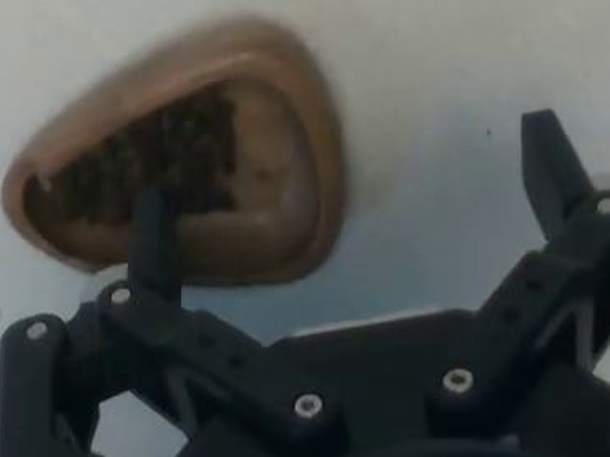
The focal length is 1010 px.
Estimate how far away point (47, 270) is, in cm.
32.1
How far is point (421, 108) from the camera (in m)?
0.291
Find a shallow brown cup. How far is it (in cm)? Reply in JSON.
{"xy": [285, 170], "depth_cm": 29.3}
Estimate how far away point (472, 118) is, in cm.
29.4
